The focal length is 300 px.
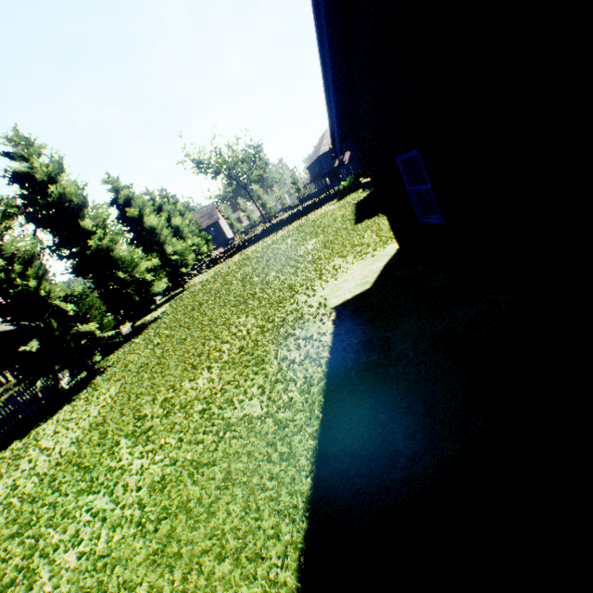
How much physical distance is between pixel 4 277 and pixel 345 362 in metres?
14.2

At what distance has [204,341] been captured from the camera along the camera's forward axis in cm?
1024

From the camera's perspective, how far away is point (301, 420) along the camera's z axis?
14.0ft

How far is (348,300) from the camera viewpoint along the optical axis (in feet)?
24.3

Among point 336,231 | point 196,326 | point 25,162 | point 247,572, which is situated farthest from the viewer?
point 25,162

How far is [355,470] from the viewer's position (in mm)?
3270

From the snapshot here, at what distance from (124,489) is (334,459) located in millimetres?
3902

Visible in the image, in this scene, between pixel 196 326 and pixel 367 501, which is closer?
pixel 367 501

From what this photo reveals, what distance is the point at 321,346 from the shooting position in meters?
5.95

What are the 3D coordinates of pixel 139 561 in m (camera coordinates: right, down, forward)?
(-1.86, 3.13, 3.51)

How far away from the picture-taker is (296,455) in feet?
12.4

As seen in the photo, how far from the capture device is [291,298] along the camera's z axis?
9836 millimetres

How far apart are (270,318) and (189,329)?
5.51 m

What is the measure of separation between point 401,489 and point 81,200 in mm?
22936

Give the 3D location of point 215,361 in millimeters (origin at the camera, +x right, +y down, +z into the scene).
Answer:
(-2226, 1793, 8141)

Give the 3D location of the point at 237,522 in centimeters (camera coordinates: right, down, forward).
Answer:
(-67, 256, 336)

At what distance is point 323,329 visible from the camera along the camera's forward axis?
6680 millimetres

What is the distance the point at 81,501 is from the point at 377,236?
11.0 m

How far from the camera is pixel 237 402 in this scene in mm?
5738

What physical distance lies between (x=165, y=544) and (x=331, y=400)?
268 centimetres

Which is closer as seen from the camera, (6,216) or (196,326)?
(196,326)

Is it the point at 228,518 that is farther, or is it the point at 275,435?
the point at 275,435

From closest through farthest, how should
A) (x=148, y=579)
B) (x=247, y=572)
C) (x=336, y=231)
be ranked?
(x=247, y=572)
(x=148, y=579)
(x=336, y=231)
